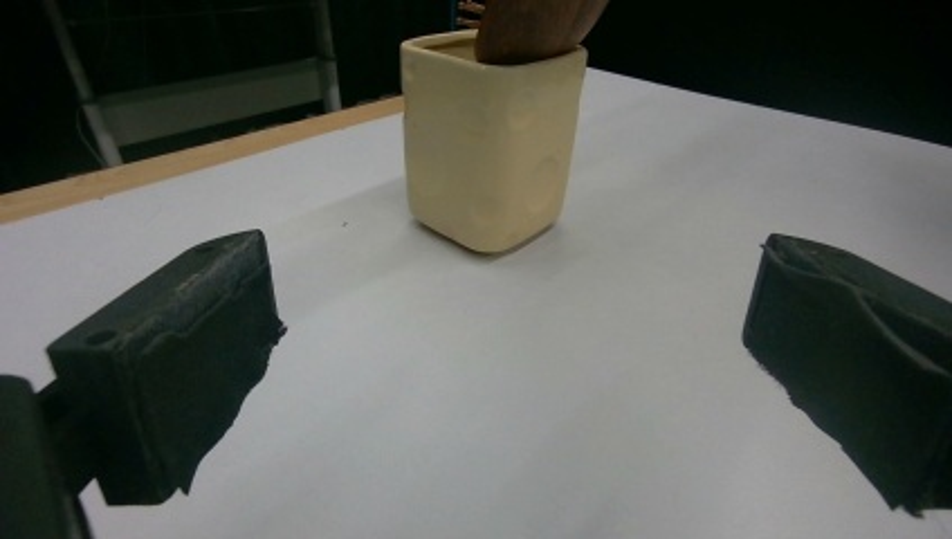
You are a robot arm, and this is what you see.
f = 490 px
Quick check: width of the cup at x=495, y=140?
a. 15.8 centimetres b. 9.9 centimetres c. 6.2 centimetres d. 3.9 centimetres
b.
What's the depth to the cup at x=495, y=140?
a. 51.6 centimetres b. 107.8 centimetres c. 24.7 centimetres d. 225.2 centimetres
c.
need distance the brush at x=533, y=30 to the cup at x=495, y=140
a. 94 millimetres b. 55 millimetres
b.
